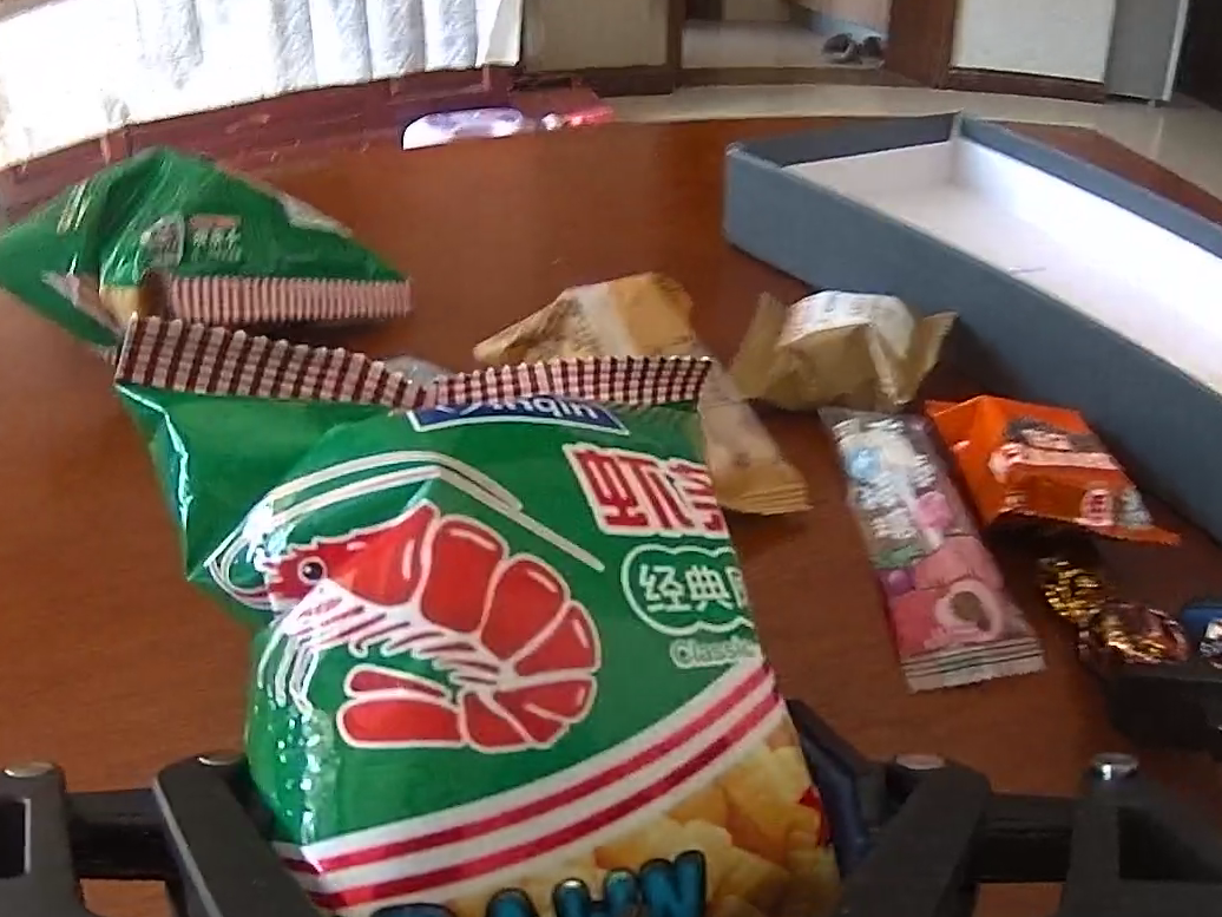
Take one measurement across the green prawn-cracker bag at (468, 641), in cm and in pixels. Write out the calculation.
True size ≈ 5.7 cm
Edges: (251, 696), (740, 574)
Size in the image = √((740 - 251)² + (696 - 574)²) = 504 px
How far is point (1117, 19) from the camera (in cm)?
239.7
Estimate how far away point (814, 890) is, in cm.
8.7
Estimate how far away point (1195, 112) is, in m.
2.762
